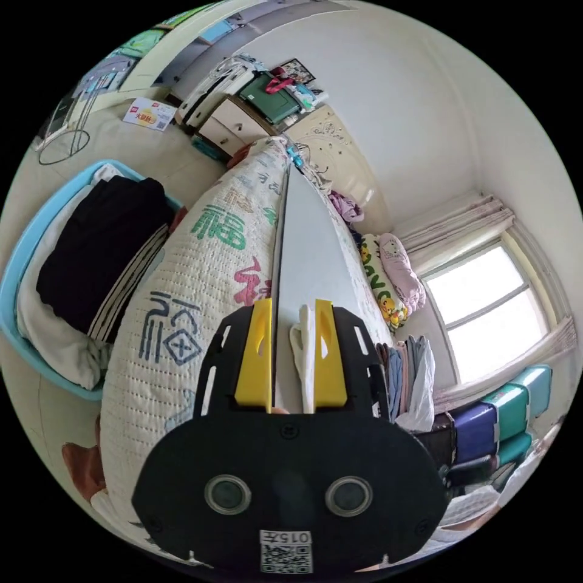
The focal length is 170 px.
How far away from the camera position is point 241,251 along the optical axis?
0.912ft

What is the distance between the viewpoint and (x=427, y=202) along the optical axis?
1856mm

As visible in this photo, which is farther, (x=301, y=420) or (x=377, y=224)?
(x=377, y=224)

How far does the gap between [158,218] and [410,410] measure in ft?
3.517

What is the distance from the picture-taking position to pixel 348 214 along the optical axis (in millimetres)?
1779

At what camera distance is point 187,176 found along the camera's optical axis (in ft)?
2.777

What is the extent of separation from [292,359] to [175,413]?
0.602ft

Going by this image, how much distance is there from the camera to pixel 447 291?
5.597ft

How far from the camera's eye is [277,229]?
429mm

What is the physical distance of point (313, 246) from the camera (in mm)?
551

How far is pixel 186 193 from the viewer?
0.819 m

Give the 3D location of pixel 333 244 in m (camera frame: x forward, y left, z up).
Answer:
(0.809, -0.195, 0.260)

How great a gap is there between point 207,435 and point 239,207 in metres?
0.392

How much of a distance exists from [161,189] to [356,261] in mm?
1317

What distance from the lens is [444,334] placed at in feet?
4.630

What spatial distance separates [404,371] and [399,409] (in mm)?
165

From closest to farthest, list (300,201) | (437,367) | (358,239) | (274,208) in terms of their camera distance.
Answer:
(274,208)
(300,201)
(437,367)
(358,239)

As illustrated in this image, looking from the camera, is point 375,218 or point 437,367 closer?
point 437,367

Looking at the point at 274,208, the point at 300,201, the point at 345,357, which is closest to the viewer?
the point at 345,357

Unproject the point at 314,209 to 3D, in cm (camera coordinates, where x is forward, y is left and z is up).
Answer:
(84.9, -11.4, 47.4)

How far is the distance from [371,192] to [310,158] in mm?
1034

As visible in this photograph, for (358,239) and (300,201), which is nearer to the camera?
(300,201)

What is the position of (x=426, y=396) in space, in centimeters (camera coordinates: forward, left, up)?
(51.3, -55.5, -41.6)
